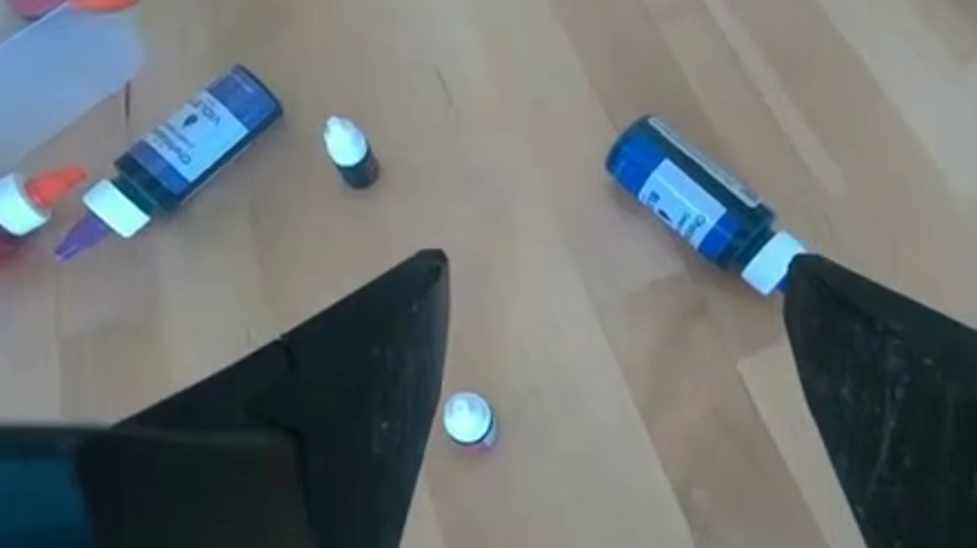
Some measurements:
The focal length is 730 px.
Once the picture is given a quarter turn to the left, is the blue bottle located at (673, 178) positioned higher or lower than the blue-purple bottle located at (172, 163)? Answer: higher
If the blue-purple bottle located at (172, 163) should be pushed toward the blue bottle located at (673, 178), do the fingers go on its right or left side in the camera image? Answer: left
